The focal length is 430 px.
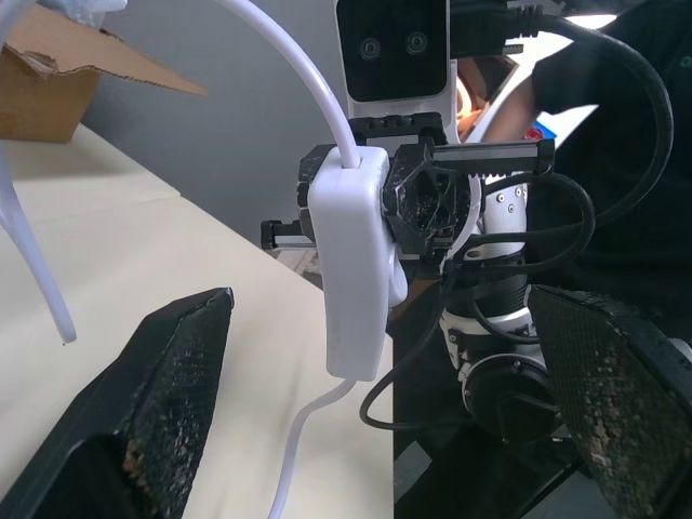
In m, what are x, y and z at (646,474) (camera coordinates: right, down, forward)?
(0.045, 0.032, 0.063)

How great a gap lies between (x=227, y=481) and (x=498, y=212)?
247mm

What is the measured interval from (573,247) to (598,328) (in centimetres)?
13.3

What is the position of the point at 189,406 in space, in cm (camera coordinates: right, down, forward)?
(-2.7, 2.5, 7.3)

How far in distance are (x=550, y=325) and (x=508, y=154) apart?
6.7 cm

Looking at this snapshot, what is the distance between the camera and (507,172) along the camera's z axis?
0.14 m

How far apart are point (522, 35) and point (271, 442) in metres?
0.30

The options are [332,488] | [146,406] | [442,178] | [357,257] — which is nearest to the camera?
[146,406]

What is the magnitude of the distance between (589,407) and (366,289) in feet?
0.16

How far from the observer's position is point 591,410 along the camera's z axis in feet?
0.25

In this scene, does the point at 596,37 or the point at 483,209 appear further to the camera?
the point at 483,209

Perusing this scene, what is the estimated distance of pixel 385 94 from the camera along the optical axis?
0.552ft

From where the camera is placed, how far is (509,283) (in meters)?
0.28

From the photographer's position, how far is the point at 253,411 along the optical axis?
1.125 feet

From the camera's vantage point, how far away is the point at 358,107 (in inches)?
6.85

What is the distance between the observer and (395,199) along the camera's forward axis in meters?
0.09

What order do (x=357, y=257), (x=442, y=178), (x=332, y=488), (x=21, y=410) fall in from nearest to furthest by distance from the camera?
(x=357, y=257) → (x=442, y=178) → (x=21, y=410) → (x=332, y=488)

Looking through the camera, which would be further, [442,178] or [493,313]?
[493,313]

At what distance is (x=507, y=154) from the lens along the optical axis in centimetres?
13.7

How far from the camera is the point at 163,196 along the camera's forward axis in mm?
630

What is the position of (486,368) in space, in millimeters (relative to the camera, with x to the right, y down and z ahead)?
(92, 71, 281)

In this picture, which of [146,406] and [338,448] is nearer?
[146,406]

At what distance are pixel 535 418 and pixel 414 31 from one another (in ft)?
0.82
